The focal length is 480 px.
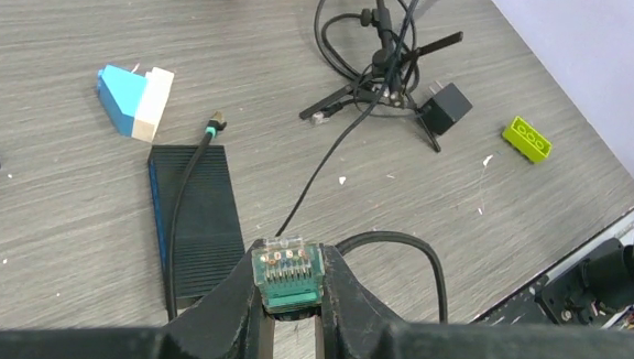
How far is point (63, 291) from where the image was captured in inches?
13.55

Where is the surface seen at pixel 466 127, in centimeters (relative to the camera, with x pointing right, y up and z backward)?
(20.0, 7.0, -64.7)

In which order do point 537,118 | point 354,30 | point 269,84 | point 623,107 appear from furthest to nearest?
point 623,107, point 537,118, point 354,30, point 269,84

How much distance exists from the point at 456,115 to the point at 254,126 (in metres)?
0.258

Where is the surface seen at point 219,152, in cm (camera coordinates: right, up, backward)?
(-9.0, 2.5, -43.5)

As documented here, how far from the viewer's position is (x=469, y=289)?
19.99 inches

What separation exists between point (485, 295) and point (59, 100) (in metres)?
0.467

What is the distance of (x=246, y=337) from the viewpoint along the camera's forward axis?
0.078 m

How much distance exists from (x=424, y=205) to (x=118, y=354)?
52.8 cm

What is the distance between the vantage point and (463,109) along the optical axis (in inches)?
24.21

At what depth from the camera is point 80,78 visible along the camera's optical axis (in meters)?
0.441

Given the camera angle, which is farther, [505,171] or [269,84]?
[505,171]

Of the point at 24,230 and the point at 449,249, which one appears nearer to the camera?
the point at 24,230

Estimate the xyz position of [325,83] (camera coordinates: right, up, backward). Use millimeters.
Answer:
(10, 115, -577)

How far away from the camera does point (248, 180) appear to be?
1.517 ft

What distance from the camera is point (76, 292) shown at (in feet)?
1.141

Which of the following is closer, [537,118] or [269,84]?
[269,84]

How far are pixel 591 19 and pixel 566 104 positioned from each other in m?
0.141

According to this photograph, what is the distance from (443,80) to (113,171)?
46.7 centimetres

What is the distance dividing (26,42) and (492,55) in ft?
2.130

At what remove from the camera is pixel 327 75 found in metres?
0.586

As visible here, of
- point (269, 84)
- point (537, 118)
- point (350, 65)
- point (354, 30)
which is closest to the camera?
point (269, 84)

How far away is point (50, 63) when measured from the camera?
436 mm
